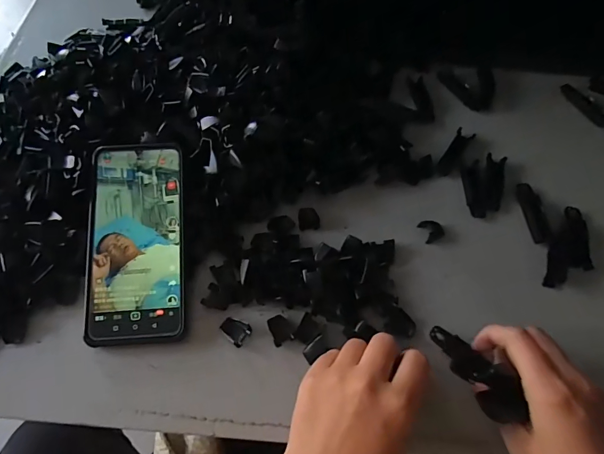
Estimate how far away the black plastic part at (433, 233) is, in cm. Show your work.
Opposite edges: (424, 220), (435, 241)
Physical size across the line of sight ≈ 2.2 cm
Size in the image = √((435 − 424)² + (241 − 220)²) = 24 px
Focal length ≈ 400 px
Depth = focal length × physical size / size in the image = 400 × 2.2 / 24 = 36.7 cm
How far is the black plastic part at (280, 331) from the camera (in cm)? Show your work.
Opposite edges: (274, 316), (286, 341)
Physical size across the line of sight ≈ 2.2 cm
Size in the image = √((286 − 274)² + (341 − 316)²) = 28 px
Depth = focal length × physical size / size in the image = 400 × 2.2 / 28 = 31.4 cm
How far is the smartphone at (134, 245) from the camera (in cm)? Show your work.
Opposite edges: (130, 145), (134, 343)
Physical size across the line of sight ≈ 16.6 cm
Size in the image = √((134 − 130)² + (343 − 145)²) = 198 px
Depth = focal length × physical size / size in the image = 400 × 16.6 / 198 = 33.5 cm
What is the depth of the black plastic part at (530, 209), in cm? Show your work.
Opposite edges: (522, 182), (545, 242)
Physical size across the line of sight ≈ 6.1 cm
Size in the image = √((545 − 522)² + (242 − 182)²) = 64 px
Depth = focal length × physical size / size in the image = 400 × 6.1 / 64 = 38.1 cm
